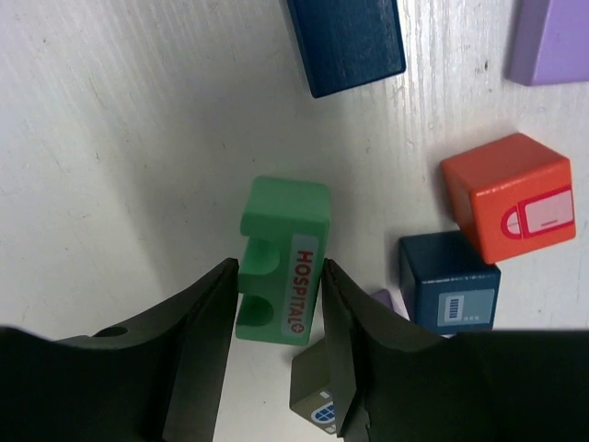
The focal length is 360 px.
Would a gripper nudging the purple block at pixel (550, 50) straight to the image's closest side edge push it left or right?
right
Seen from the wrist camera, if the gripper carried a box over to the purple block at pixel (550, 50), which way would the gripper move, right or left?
right
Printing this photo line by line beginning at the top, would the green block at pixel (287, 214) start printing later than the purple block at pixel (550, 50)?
yes
